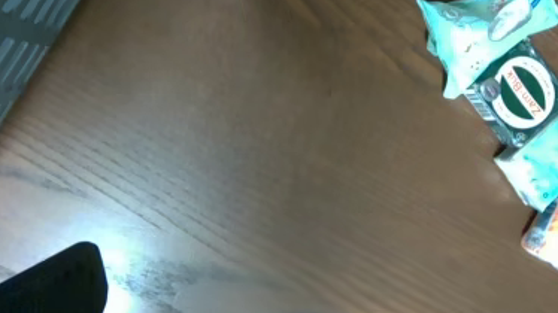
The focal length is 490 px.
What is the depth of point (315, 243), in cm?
36.2
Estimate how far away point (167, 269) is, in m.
0.34
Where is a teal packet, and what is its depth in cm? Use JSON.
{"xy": [478, 24], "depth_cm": 35.5}
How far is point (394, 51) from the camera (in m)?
0.38
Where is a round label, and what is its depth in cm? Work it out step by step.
Location: (528, 94)
Endpoints: (523, 57), (523, 128)
Size in the image = 128 - 57 = 71 px
Real size ≈ 5.6 cm
Distance from the camera = focal length × real size / size in the image = 490 × 5.6 / 71 = 38.6 cm
